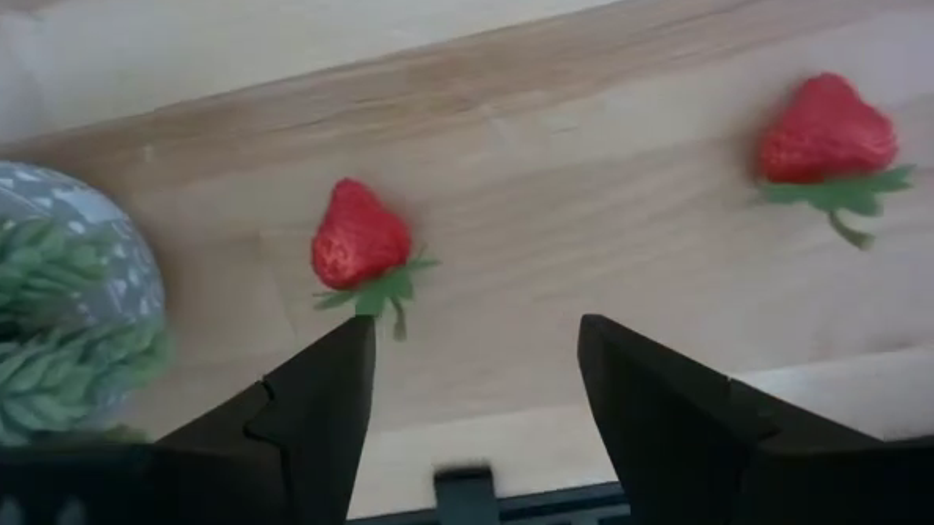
Input: what's the side-to-side gap from the fingers to the small red strawberry at pixel 831,146
Give it in cm. Roughly is fine. Answer in a sentence.
Output: The arm's lateral step to align the jaws with the small red strawberry at pixel 831,146 is 10 centimeters right.
Input: up or down, gripper frame, gripper line to the small red strawberry at pixel 831,146, how far
Give it in cm. Roughly is fine. Answer in a sentence.
Output: In the gripper's frame, the small red strawberry at pixel 831,146 sits relative to its pointing line, up or down, at 4 centimeters up.
Input: Where along the depth axis is the small red strawberry at pixel 831,146, counting from the camera (cm)? Roughly is fine. Answer in a sentence.
Output: The camera sees the small red strawberry at pixel 831,146 at a depth of 14 centimeters.
